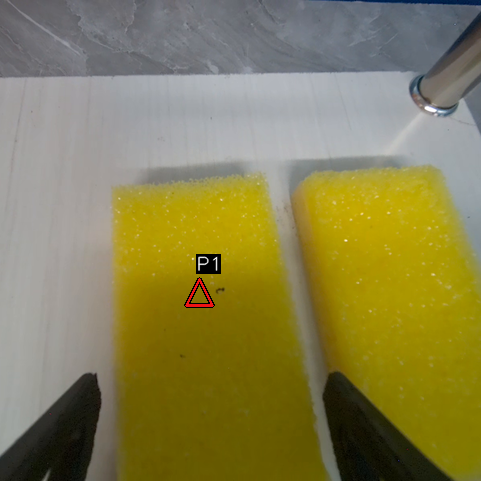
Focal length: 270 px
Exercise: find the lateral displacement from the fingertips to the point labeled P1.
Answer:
0.5 cm to the left
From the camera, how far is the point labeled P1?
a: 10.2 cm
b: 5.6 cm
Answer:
a
